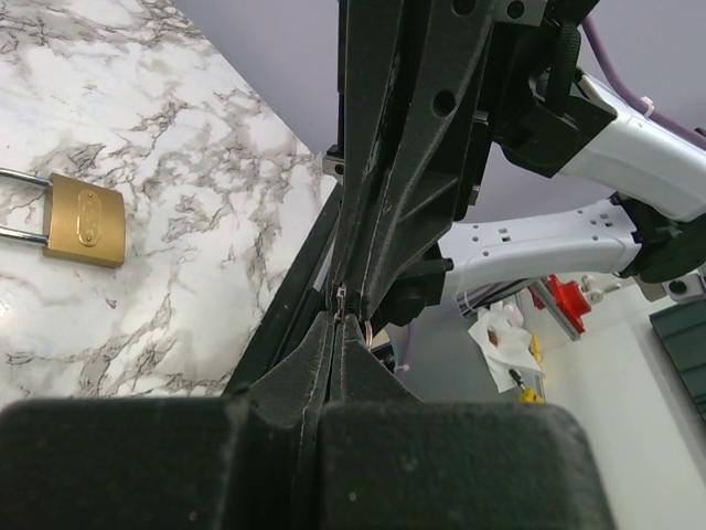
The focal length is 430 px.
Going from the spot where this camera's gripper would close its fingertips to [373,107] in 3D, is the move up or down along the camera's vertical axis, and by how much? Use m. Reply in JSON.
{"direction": "up", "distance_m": 0.077}

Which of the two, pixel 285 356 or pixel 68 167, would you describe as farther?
pixel 285 356

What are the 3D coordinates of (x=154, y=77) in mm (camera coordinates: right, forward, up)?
(-222, 473, 212)

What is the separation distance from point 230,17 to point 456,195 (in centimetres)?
57.1

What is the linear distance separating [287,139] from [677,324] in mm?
2624

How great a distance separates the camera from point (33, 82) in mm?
354

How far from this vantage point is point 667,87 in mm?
557

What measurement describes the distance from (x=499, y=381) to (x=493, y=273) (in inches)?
16.07

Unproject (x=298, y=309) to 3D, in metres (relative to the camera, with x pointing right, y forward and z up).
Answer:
(-0.062, 0.468, -0.043)

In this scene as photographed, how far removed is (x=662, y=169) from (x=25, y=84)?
51.0cm

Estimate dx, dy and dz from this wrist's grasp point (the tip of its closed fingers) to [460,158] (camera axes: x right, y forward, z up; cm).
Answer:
(5.1, 3.4, 6.6)

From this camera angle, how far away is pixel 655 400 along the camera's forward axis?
218.9 cm

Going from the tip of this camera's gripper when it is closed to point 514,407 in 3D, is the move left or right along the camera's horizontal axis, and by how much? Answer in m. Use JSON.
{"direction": "right", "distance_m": 0.019}

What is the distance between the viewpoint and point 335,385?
3.40 inches

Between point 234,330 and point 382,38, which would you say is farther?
point 234,330

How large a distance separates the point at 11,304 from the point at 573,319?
141.0cm

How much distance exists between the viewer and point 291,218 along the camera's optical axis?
53.9 cm

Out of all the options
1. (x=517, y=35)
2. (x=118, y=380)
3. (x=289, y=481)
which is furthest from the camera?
(x=118, y=380)

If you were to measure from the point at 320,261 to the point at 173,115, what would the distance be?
23.2cm

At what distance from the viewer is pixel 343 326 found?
13.0 cm

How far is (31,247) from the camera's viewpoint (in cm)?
29.1

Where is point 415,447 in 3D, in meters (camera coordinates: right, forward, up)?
(0.004, 0.031, -0.013)

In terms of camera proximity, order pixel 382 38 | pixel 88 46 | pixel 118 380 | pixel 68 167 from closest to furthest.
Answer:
pixel 382 38
pixel 118 380
pixel 68 167
pixel 88 46

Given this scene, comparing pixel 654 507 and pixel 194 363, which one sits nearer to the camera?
pixel 194 363

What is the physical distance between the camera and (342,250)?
0.152 meters

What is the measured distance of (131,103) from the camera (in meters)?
0.427

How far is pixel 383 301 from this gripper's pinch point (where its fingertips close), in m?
0.271
